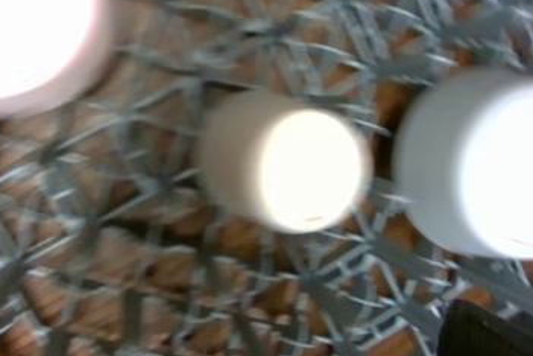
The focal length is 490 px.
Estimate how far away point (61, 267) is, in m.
0.313
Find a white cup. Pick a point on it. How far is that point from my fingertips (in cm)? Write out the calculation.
Where the fingertips would meet: pixel (201, 325), depth ≈ 9.5 cm
White cup: pixel (504, 158), depth ≈ 25.7 cm
Ahead = object depth - fingertip depth = 25.7 - 9.5 = 16.2 cm
Right of the fingertips ≈ 15.9 cm
Down from the fingertips ≈ -2.7 cm
Distance = √(ahead² + right² + down²) = √(16.2² + 15.9² + (-2.7)²) = 22.9 cm
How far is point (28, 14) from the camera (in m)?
0.223
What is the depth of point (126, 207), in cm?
31.6
